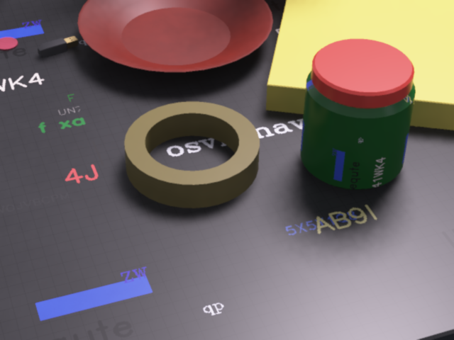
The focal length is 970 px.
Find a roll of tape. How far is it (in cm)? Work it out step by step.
Location: (191, 183)
Opposite edges: (125, 154), (258, 154)
Size in the image = 258 - 125 = 133 px
Real size ≈ 10.5 cm
Distance = focal length * real size / size in the image = 970 * 10.5 / 133 = 76.6 cm
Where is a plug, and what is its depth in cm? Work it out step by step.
Location: (57, 46)
Opposite edges: (38, 52), (77, 40)
Size in the image = sqrt((77 - 38)^2 + (52 - 40)^2) = 41 px
Real size ≈ 3.9 cm
Distance = focal length * real size / size in the image = 970 * 3.9 / 41 = 92.3 cm
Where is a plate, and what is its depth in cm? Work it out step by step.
Location: (174, 32)
Opposite edges: (81, 36), (267, 36)
Size in the image = 267 - 81 = 186 px
Real size ≈ 17.3 cm
Distance = focal length * real size / size in the image = 970 * 17.3 / 186 = 90.2 cm
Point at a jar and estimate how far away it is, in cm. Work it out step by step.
Location: (357, 113)
Opposite edges: (344, 187), (368, 39)
Size in the image = sqrt((368 - 344)^2 + (187 - 39)^2) = 150 px
Real size ≈ 11.9 cm
Distance = focal length * real size / size in the image = 970 * 11.9 / 150 = 77.0 cm
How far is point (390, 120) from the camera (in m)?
0.728
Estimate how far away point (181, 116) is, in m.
0.810
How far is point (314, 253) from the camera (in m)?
0.718
